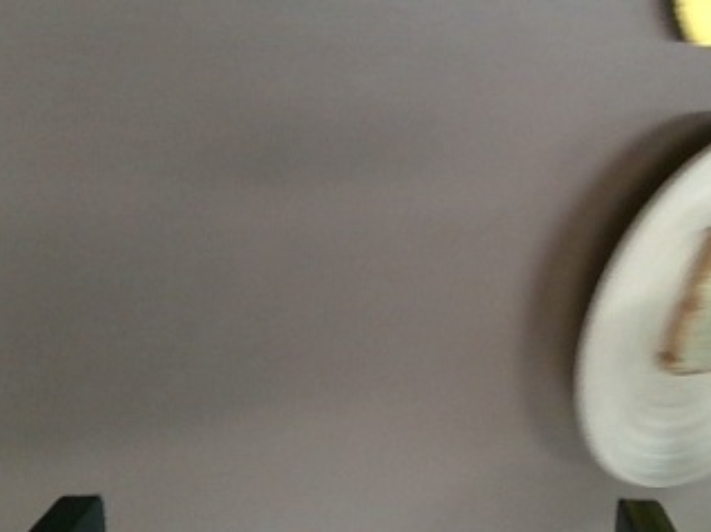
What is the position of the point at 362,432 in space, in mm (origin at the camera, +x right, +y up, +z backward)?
(5, -106, -555)

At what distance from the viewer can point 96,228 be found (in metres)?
0.420

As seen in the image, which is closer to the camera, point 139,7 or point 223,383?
point 139,7

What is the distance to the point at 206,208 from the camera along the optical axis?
444mm

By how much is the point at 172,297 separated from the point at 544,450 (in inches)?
13.32

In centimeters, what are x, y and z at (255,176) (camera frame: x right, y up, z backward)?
(-5.1, 4.7, -45.1)

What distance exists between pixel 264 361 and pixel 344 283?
0.208 feet

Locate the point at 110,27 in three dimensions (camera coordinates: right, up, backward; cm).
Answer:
(-10.9, 10.7, -38.7)

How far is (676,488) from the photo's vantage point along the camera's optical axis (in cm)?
77.6

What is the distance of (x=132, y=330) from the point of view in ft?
1.475

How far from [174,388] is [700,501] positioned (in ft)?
1.836

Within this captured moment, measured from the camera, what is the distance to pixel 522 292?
58.2 centimetres

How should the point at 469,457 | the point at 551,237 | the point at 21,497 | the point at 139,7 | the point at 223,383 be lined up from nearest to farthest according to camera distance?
the point at 139,7 < the point at 21,497 < the point at 223,383 < the point at 551,237 < the point at 469,457

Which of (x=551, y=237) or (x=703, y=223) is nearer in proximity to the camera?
(x=551, y=237)

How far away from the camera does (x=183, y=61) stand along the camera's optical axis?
40.9cm

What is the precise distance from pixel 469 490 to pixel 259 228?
0.922 ft

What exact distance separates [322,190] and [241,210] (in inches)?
1.85

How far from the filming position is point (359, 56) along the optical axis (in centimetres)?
45.3

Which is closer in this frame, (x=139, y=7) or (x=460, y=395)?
(x=139, y=7)

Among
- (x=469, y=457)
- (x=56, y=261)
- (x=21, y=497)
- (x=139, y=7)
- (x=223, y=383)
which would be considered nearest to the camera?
(x=139, y=7)

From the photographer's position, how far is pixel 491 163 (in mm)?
525

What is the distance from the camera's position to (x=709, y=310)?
66.0cm

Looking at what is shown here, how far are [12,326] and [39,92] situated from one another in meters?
0.112
